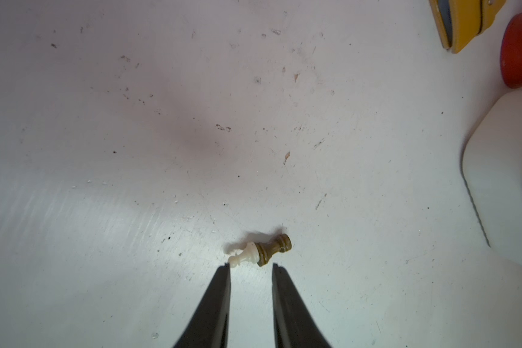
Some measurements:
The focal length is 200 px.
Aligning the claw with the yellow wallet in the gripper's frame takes 22.4 cm to the right and 12.9 cm up.
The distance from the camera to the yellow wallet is 20.8 cm.
